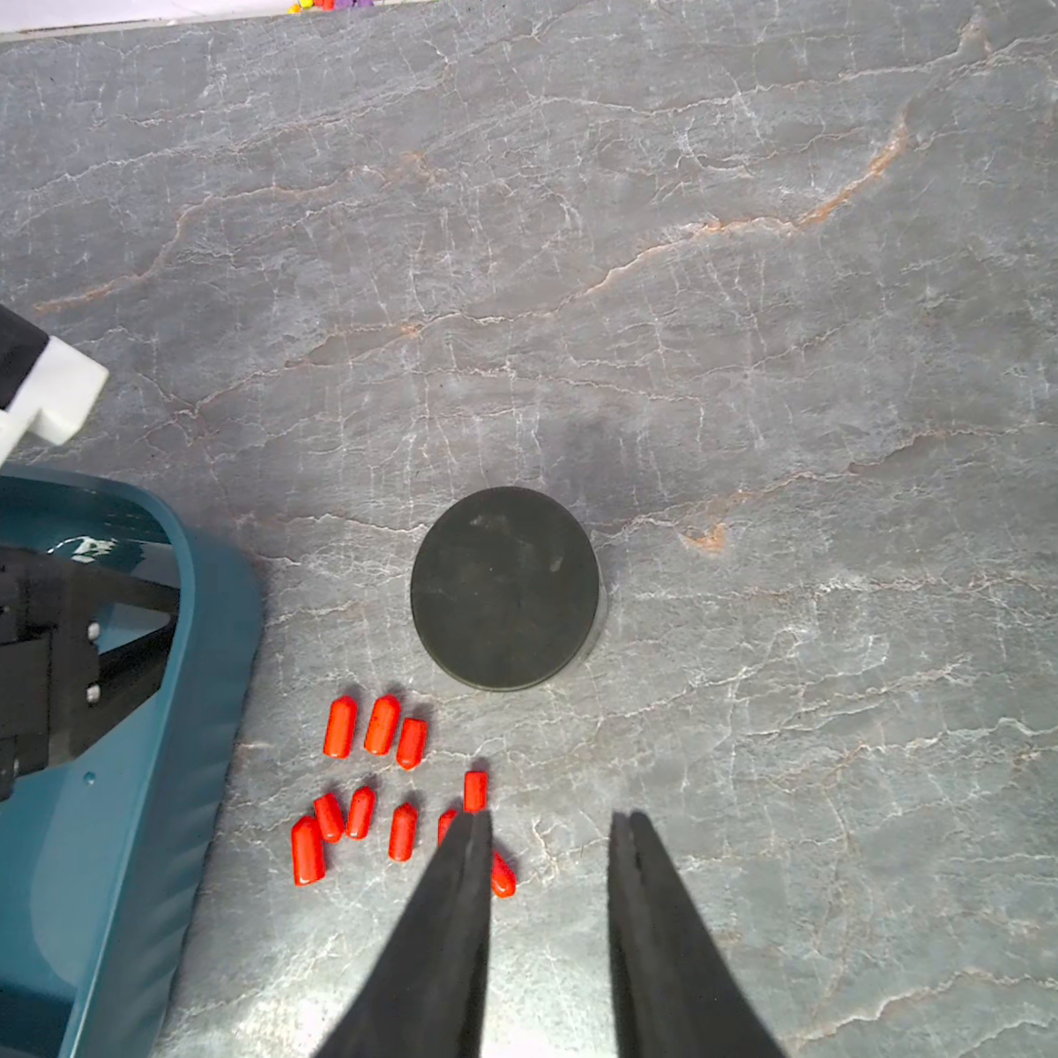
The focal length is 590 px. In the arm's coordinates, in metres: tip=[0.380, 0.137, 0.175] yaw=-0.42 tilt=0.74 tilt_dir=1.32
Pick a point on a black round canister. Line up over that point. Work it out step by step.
Black round canister: at (504, 599)
Going straight down, the gripper lands at: (602, 751)
Error right in the image ≈ -0.031 m
Error up in the image ≈ 0.052 m
Image right, in the arm's axes = (cos(yaw), sin(yaw)) = (cos(-0.42), sin(-0.42)) = (0.913, -0.408)
Image up, in the arm's axes = (-sin(yaw), cos(yaw)) = (0.408, 0.913)
Move = error right × image right + error up × image up = -0.031 × (0.913, -0.408) + 0.052 × (0.408, 0.913) = (-0.007, 0.060) m
Goal = tip + move = (0.380, 0.137) + (-0.007, 0.060) = (0.373, 0.197) m
Distance to move = √((-0.007)² + 0.060²) = 0.060 m
Lined up to begin with (within 0.02 m)? 0.060 ≥ 0.02, so no
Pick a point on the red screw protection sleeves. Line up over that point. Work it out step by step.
Red screw protection sleeves: at (403, 835)
Going straight down, the gripper lands at: (602, 751)
Error right in the image ≈ -0.083 m
Error up in the image ≈ -0.033 m
Image right, in the arm's axes = (cos(yaw), sin(yaw)) = (cos(-0.42), sin(-0.42)) = (0.913, -0.408)
Image up, in the arm's axes = (-sin(yaw), cos(yaw)) = (0.408, 0.913)
Move = error right × image right + error up × image up = -0.083 × (0.913, -0.408) + (-0.033) × (0.408, 0.913) = (-0.089, 0.004) m
Goal = tip + move = (0.380, 0.137) + (-0.089, 0.004) = (0.291, 0.141) m
Distance to move = √((-0.089)² + 0.004²) = 0.089 m
Lined up to begin with (within 0.02 m)? 0.089 ≥ 0.02, so no
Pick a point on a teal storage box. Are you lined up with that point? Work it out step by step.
Teal storage box: at (61, 917)
Going straight down, the gripper lands at: (602, 751)
Error right in the image ≈ -0.242 m
Error up in the image ≈ -0.071 m
Image right, in the arm's axes = (cos(yaw), sin(yaw)) = (cos(-0.42), sin(-0.42)) = (0.913, -0.408)
Image up, in the arm's axes = (-sin(yaw), cos(yaw)) = (0.408, 0.913)
Move = error right × image right + error up × image up = -0.242 × (0.913, -0.408) + (-0.071) × (0.408, 0.913) = (-0.250, 0.034) m
Goal = tip + move = (0.380, 0.137) + (-0.250, 0.034) = (0.130, 0.171) m
Distance to move = √((-0.250)² + 0.034²) = 0.252 m
Lined up (within 0.02 m)? 0.252 ≥ 0.02, so no
